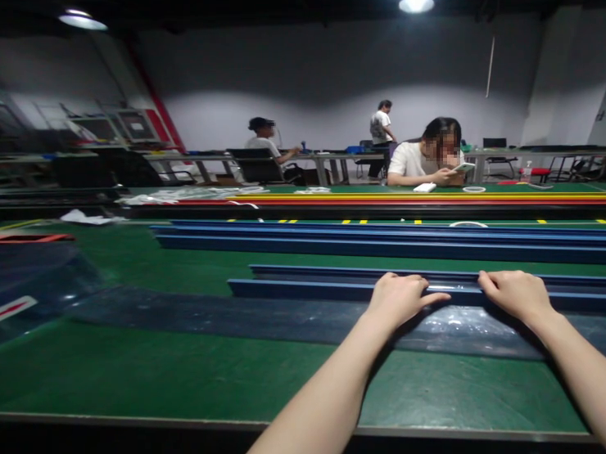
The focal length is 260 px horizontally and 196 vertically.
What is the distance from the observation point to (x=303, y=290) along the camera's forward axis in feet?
1.549

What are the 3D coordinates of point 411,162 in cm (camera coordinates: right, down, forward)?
(58.4, -49.2, 137.1)

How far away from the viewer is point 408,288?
1.062 ft

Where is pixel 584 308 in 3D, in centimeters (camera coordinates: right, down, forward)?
(37.9, 15.6, 25.0)

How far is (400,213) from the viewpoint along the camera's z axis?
80.1 centimetres

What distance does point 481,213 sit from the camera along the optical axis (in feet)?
2.271

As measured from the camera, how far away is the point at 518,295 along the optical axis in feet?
0.858

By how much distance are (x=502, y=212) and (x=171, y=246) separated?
36.28 inches

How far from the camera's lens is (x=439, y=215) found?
74.1cm

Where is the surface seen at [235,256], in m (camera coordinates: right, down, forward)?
(-0.135, 0.086, 0.670)

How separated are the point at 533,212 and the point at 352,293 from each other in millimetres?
695

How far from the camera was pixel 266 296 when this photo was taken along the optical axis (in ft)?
1.604

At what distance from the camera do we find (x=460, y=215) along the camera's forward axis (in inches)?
28.26

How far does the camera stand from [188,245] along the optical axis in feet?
2.512

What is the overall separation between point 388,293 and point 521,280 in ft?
0.592
